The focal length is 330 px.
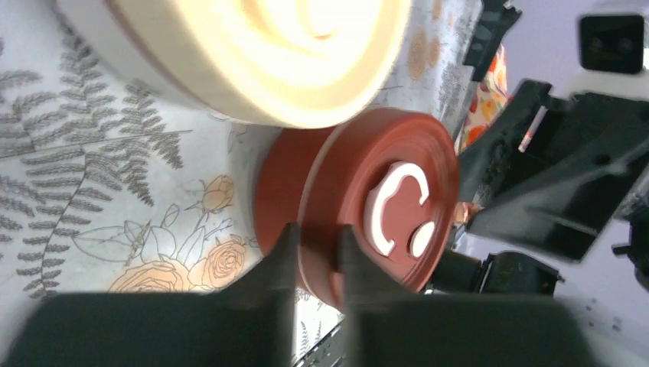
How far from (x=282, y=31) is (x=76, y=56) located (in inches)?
2.77

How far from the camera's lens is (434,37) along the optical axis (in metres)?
0.327

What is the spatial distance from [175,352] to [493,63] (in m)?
0.565

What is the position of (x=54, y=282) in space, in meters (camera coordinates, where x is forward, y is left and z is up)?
(0.112, 0.094, -0.033)

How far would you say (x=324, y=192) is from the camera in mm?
144

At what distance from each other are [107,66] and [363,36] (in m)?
0.090

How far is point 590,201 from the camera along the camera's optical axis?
7.66 inches

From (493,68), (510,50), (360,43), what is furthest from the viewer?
(510,50)

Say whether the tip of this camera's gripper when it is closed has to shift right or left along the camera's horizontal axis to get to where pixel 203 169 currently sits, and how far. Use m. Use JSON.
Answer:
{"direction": "left", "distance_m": 0.054}

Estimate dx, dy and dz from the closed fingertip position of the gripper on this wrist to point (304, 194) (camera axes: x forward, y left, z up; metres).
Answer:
(0.001, 0.008, 0.015)

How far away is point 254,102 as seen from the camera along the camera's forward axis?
81 millimetres

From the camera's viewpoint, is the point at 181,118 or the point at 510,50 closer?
the point at 181,118

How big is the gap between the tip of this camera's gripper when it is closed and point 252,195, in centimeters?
4.9

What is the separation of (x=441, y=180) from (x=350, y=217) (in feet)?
0.256

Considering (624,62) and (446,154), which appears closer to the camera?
(446,154)

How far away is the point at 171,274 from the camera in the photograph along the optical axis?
0.148m

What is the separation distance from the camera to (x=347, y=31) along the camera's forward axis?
10.7 cm

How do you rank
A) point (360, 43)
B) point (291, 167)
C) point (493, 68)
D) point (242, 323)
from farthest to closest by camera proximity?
1. point (493, 68)
2. point (291, 167)
3. point (360, 43)
4. point (242, 323)

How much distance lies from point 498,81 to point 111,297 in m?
0.597

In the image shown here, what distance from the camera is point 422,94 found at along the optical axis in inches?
13.24

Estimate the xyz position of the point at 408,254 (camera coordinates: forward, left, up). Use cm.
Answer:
(18.6, -4.6, -3.8)

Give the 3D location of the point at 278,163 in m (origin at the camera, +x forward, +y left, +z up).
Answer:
(0.167, 0.024, 0.012)

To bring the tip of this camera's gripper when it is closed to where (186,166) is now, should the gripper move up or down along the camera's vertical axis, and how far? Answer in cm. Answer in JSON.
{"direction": "up", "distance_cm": 2.8}

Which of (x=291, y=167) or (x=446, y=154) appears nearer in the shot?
(x=291, y=167)

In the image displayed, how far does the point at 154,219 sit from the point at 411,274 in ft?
0.467

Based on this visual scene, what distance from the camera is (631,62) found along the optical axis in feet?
0.692

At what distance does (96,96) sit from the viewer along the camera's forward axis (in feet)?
0.360
